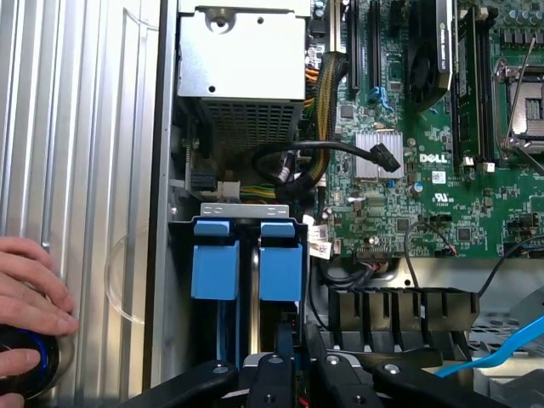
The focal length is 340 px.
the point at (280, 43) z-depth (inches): 6.6
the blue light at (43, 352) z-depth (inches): 11.2
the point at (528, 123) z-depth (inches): 12.8
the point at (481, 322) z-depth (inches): 12.7
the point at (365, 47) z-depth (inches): 12.8
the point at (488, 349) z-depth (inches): 9.6
